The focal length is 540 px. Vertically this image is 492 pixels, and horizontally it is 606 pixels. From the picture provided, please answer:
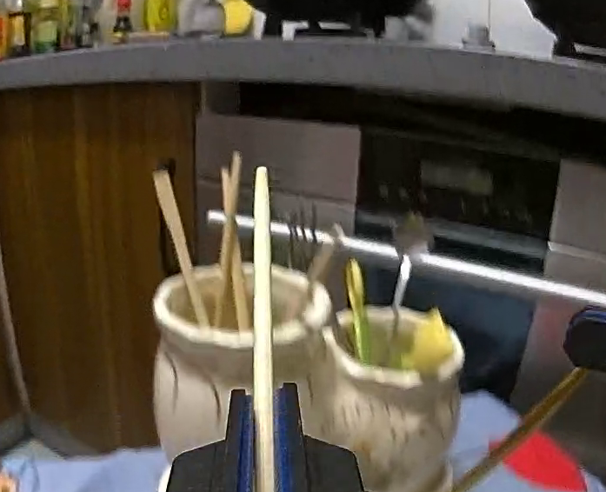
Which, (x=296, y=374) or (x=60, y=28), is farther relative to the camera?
(x=60, y=28)

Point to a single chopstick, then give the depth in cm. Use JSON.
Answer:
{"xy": [264, 292], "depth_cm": 15.4}

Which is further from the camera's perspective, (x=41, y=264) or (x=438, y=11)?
(x=438, y=11)

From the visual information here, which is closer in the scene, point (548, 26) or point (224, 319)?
point (224, 319)

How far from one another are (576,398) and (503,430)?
0.134 metres

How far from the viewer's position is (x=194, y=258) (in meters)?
0.647

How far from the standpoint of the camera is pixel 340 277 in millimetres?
558

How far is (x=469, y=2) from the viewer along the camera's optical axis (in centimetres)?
92.1

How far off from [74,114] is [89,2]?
0.599 m

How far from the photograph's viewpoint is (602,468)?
0.472m

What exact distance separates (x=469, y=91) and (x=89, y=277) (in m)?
0.592

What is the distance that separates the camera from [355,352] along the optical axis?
311 millimetres

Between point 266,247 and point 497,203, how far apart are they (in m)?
0.360

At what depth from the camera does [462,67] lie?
422mm

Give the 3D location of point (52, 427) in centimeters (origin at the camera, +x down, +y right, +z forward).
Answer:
(36.3, -50.2, 95.2)

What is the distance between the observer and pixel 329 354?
0.263m

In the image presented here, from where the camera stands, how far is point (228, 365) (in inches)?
8.87

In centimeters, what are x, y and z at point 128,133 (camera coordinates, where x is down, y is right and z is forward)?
(-14.5, -22.0, 64.7)
